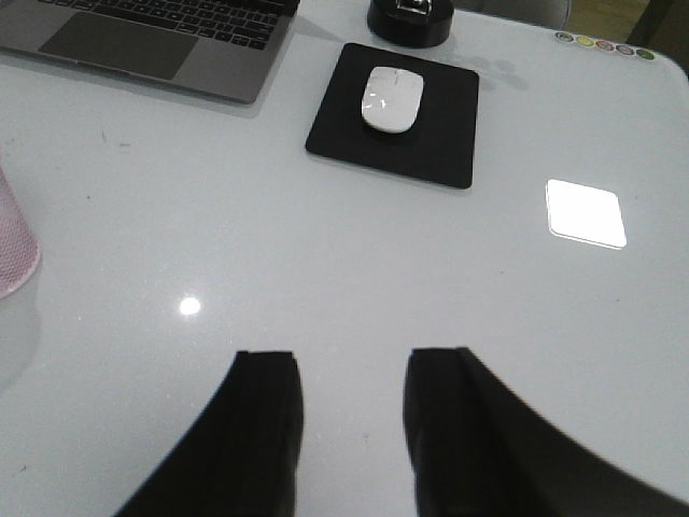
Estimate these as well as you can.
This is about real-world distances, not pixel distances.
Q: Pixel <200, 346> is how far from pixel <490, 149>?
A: Just about 13.9 inches.
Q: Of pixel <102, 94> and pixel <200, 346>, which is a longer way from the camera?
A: Pixel <102, 94> is further.
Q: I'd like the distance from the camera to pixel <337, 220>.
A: Approximately 18.0 inches.
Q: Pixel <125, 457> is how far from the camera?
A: It's roughly 12.4 inches from the lens.
